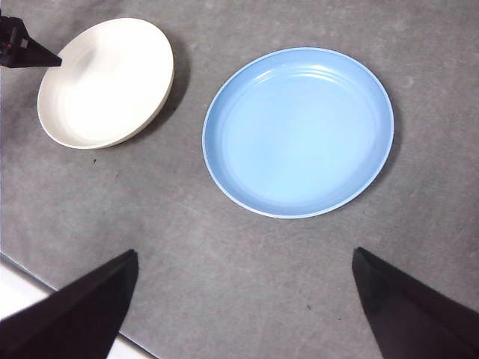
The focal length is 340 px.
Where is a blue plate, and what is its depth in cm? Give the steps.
Location: (299, 131)
Edge pixels: (202, 133), (393, 133)
Apparent span = 393 − 202 = 191 px
Actual span ≈ 19.9 cm
Distance from the camera = focal length × actual span / apparent span = 340 × 19.9 / 191 = 35.4 cm
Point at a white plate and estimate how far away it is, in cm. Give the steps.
Location: (105, 83)
Edge pixels: (52, 139), (161, 31)
Apparent span = √((161 − 52)² + (139 − 31)²) = 153 px
Actual span ≈ 19.9 cm
Distance from the camera = focal length × actual span / apparent span = 340 × 19.9 / 153 = 44.2 cm
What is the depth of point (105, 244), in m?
0.39
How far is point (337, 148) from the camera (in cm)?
35.9
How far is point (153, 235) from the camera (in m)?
0.38
